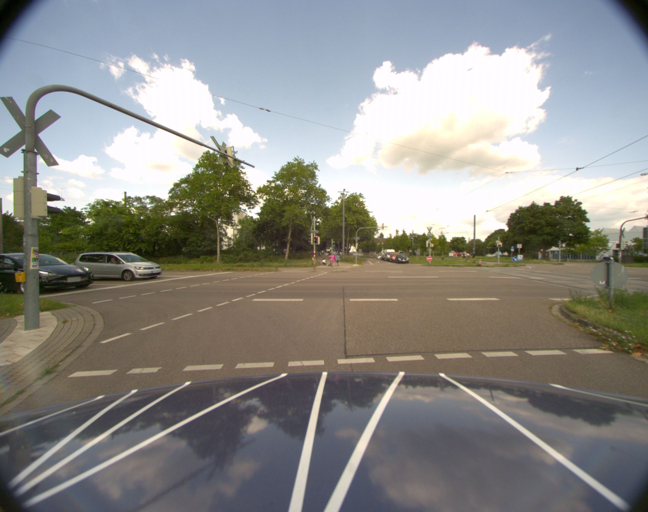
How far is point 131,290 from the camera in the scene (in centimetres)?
1040

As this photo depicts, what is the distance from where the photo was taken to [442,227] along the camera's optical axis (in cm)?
5905

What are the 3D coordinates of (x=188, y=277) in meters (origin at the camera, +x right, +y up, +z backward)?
(-9.18, -1.25, -15.31)

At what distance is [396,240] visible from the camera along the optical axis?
55.2 m

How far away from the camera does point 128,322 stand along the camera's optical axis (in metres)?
5.70

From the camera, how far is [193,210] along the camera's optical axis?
1137 inches

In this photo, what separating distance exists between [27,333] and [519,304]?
39.9 feet

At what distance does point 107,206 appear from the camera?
97.6 feet

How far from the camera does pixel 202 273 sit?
1776 cm

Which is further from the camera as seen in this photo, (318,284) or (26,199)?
(318,284)

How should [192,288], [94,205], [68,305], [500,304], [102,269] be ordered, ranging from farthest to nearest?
[94,205] > [102,269] > [192,288] > [68,305] > [500,304]

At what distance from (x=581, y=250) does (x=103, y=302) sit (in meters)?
107

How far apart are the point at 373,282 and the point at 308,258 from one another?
30.7 meters

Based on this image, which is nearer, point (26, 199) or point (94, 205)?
point (26, 199)

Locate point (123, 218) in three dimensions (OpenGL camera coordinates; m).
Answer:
(-25.79, 5.04, -29.06)

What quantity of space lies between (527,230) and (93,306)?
63451mm

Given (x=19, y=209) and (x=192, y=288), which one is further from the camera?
(x=192, y=288)

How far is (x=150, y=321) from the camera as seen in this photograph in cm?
576

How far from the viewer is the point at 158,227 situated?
3158 centimetres

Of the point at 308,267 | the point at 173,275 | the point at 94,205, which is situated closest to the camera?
the point at 173,275

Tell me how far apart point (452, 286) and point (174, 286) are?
44.0 ft

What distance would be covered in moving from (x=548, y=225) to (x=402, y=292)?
54.2 meters

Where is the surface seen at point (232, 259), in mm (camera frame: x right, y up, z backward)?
(-13412, -107, -32782)
